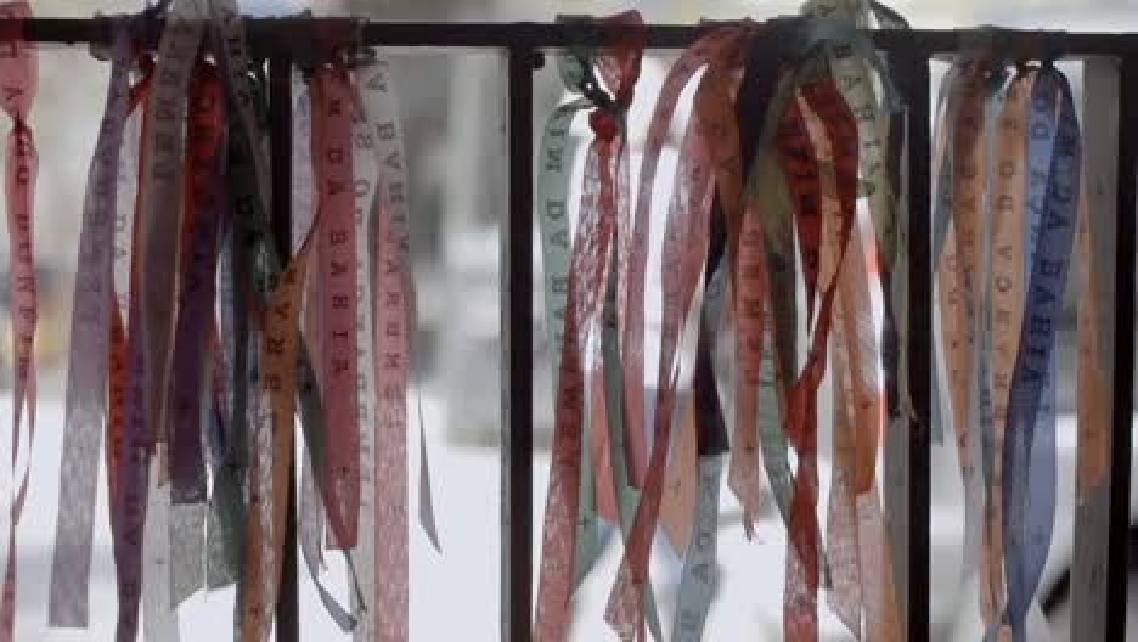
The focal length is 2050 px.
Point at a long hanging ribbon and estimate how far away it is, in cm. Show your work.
Position in the image: (88, 353)
Edges: (64, 626), (117, 23)
Size in the image = √((117 − 64)² + (626 − 23)²) = 605 px
Physical size ≈ 22.0 cm
Depth = focal length × physical size ÷ size in the image = 2050 × 22.0 ÷ 605 = 74.5 cm
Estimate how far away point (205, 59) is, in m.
0.74
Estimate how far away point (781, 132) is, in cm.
75.4
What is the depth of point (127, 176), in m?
0.76
